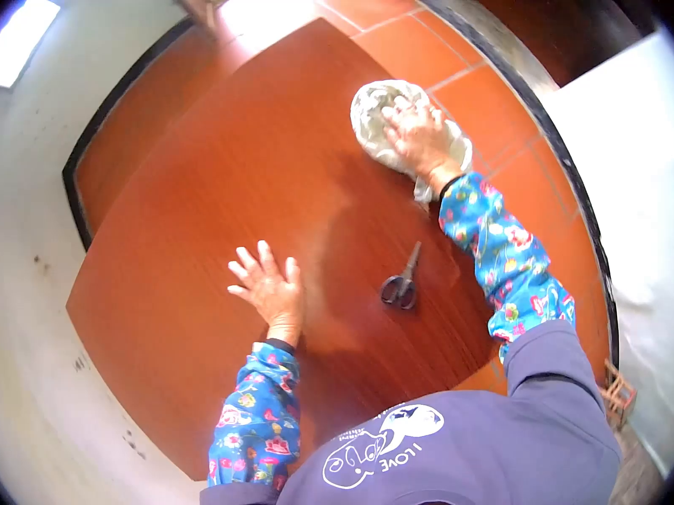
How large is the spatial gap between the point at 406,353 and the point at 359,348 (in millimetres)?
89

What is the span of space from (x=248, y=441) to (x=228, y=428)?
0.101 ft

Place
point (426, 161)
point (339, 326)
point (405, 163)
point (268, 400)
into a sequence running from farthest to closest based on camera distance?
point (339, 326) > point (405, 163) > point (426, 161) > point (268, 400)

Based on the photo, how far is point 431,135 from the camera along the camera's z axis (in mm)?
348

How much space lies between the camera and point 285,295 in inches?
16.30

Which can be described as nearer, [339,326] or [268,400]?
[268,400]

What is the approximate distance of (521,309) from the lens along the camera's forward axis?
216 millimetres

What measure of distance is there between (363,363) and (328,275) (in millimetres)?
181

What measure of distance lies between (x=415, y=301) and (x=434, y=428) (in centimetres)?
25.3

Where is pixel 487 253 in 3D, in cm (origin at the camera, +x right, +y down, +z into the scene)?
(18.3, 0.0, 27.9)

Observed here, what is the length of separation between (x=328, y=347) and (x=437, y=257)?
254mm

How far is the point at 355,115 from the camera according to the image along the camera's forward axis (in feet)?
1.311

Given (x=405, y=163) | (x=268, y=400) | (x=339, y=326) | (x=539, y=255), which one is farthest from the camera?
(x=339, y=326)

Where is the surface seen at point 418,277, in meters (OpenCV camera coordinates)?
(0.139, 0.042, 0.429)

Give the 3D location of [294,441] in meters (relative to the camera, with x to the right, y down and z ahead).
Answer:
(-0.055, 0.247, 0.271)

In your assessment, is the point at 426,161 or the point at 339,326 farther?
the point at 339,326

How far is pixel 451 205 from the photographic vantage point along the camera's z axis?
1.071ft

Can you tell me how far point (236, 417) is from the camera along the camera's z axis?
26.3cm

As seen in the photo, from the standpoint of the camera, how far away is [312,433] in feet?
1.622

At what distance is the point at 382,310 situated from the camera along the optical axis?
0.440 metres

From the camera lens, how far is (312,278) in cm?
45.0

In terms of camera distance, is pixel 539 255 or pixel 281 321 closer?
pixel 539 255

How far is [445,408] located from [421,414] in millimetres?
26
